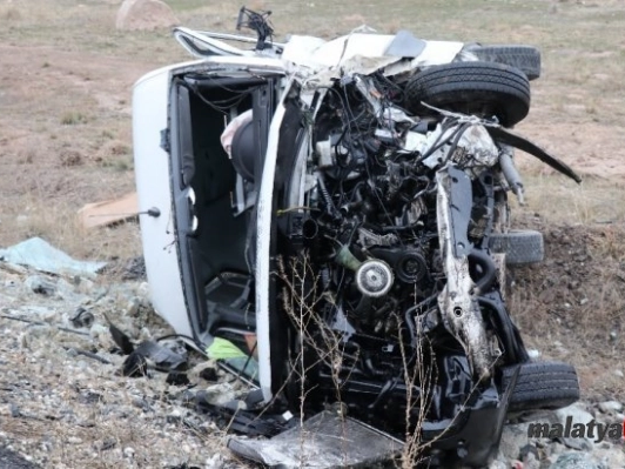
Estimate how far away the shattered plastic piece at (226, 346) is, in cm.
572.7
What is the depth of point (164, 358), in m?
5.71
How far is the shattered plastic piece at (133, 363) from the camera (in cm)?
551.4
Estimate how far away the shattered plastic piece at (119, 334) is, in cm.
584.8
